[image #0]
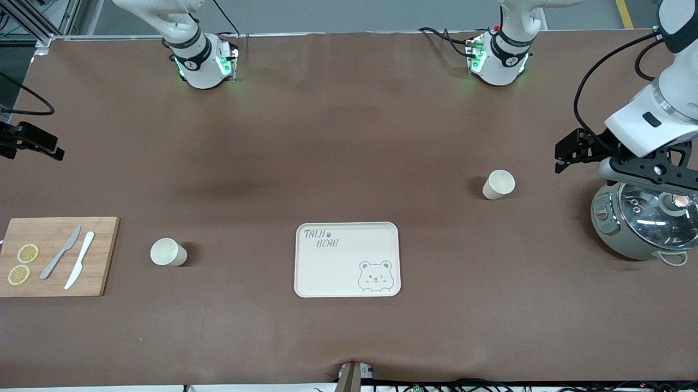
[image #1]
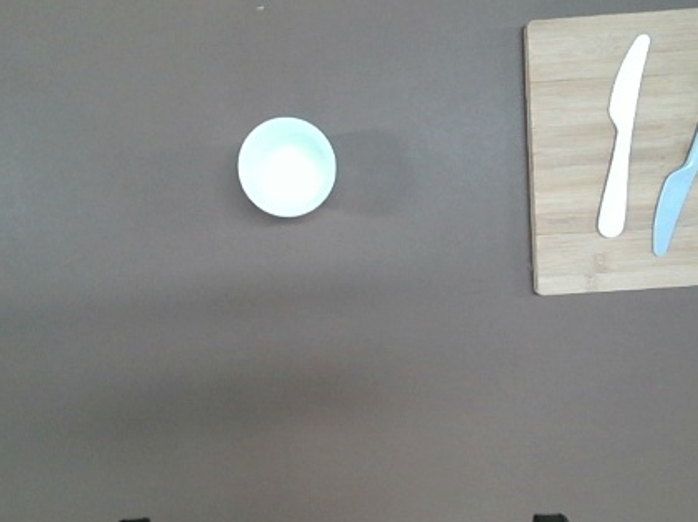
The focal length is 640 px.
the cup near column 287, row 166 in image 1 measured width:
8.0 cm
